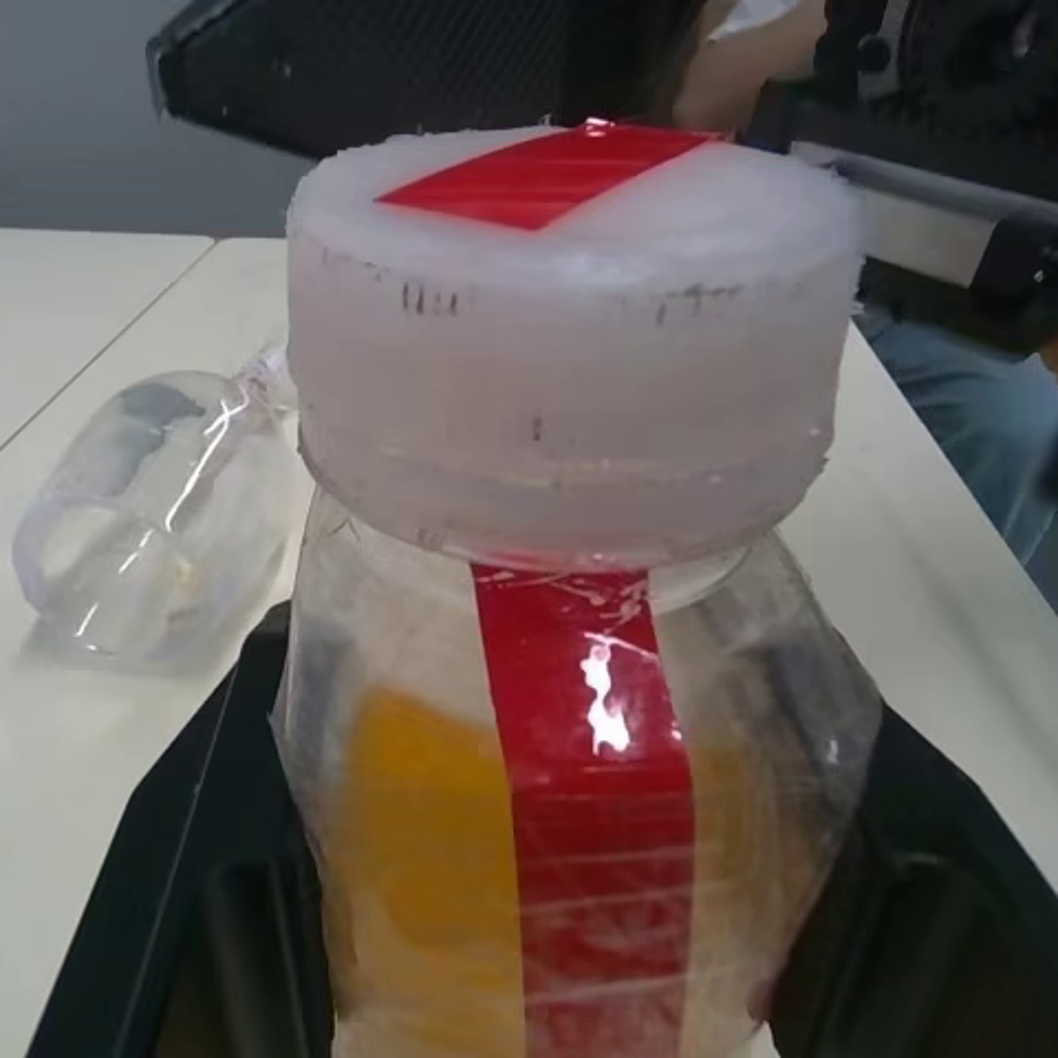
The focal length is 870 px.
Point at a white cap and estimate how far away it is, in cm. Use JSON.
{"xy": [591, 391], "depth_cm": 5.3}
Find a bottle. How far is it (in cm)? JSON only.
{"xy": [642, 629], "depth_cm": 5.8}
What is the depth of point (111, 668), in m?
0.250
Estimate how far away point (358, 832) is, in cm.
6.0
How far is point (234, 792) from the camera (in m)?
0.062
